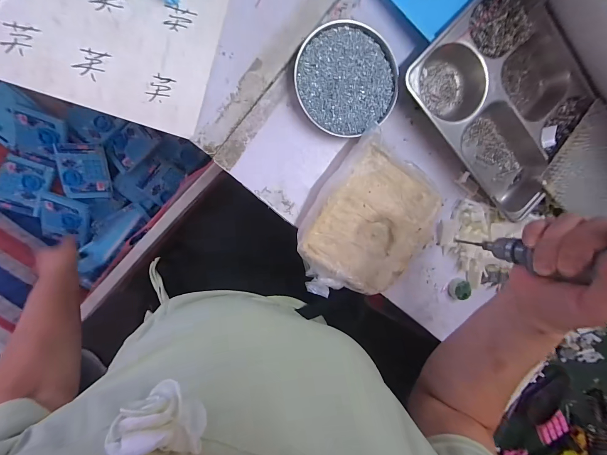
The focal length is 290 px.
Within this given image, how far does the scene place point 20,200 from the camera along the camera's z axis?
2.882 ft

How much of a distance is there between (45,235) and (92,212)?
156 mm

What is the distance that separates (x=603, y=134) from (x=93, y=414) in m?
0.742

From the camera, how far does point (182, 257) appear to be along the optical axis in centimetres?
46.2

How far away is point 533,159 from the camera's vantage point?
0.430m

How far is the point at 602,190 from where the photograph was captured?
50.5cm

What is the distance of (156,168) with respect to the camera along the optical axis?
906mm

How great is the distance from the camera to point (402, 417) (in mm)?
275

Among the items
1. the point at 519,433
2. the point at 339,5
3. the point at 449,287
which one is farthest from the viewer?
the point at 519,433

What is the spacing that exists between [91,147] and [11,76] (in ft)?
2.060

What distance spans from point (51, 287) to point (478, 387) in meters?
0.606

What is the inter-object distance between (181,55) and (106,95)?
0.098 meters

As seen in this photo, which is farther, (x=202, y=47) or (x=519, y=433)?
(x=519, y=433)

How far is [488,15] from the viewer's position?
0.378 m

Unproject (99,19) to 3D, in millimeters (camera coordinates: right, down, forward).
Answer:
(-231, -235, 325)

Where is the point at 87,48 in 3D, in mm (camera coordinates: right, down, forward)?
(-245, -204, 326)

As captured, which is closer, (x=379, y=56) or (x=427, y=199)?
(x=379, y=56)

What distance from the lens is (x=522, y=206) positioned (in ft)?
1.451

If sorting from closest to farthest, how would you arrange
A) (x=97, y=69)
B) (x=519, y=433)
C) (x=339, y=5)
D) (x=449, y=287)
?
1. (x=97, y=69)
2. (x=339, y=5)
3. (x=449, y=287)
4. (x=519, y=433)

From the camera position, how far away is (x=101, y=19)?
32.5cm

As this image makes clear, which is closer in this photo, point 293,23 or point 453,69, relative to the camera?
point 293,23

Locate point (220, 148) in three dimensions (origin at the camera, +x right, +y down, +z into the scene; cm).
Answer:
(-10.7, -10.2, 37.1)

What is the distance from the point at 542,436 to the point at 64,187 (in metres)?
1.326
